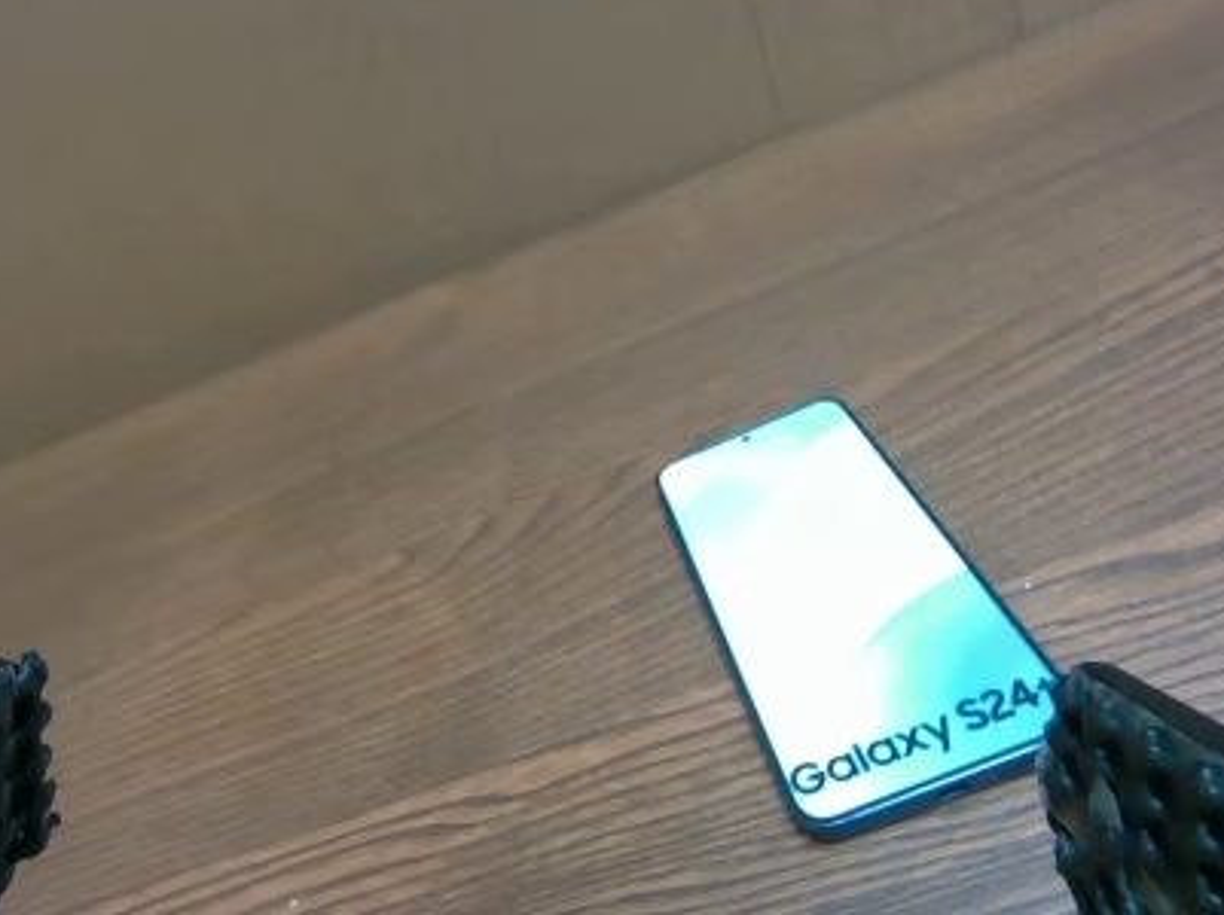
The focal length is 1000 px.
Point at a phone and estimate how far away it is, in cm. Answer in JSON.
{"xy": [895, 672], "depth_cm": 26.4}
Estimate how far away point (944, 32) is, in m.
0.582
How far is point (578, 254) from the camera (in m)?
0.578
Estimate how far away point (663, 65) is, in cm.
58.4
